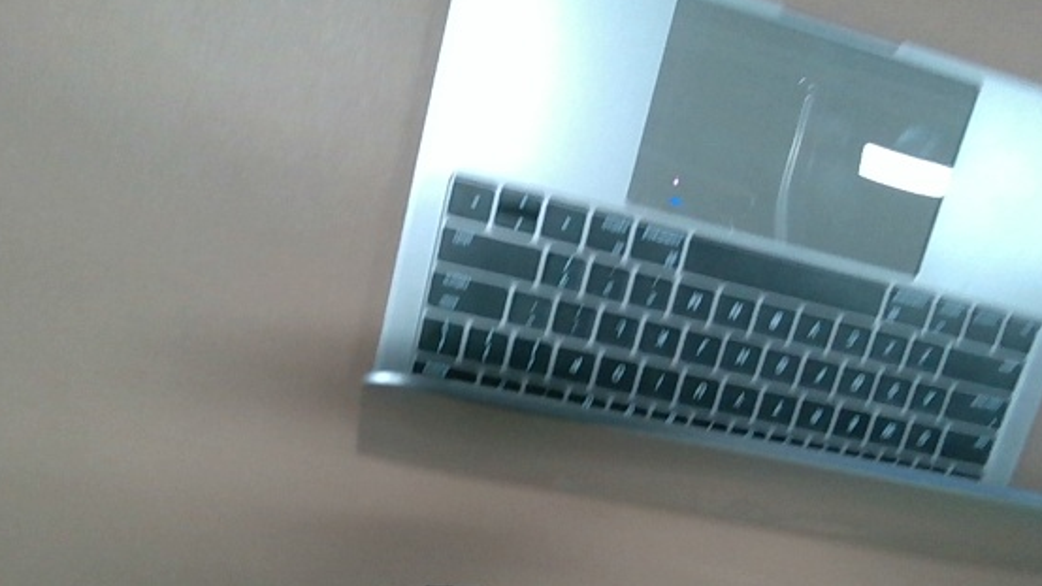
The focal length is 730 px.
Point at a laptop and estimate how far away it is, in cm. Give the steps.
Position in the image: (720, 217)
Edge pixels: (703, 442), (798, 14)
Apparent size = √((798 − 703)² + (442 − 14)²) = 438 px
Real size ≈ 17.9 cm
Depth = focal length × real size / apparent size = 730 × 17.9 / 438 = 29.8 cm
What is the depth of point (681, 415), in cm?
31.8
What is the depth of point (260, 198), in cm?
28.3
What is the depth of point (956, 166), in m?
0.308
